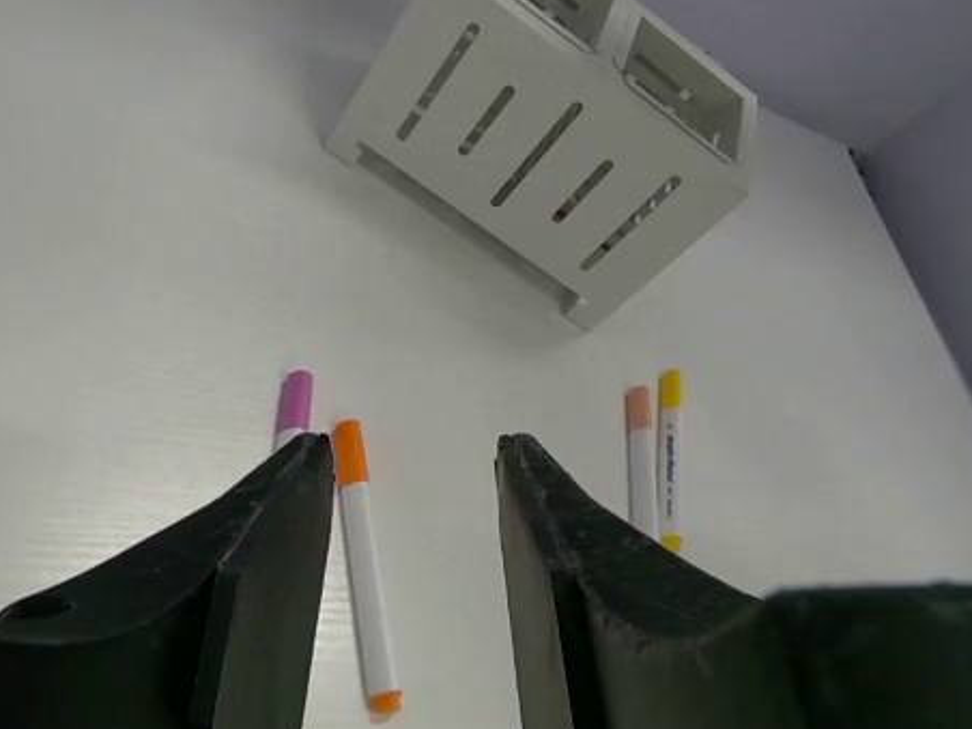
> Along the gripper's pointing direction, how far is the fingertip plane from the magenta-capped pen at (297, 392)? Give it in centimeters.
13.8 centimeters
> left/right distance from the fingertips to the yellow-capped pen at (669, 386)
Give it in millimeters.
143 millimeters to the right
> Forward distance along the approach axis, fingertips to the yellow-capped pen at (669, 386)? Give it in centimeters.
22.5 centimeters
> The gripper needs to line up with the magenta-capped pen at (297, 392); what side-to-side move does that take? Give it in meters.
0.058 meters to the left
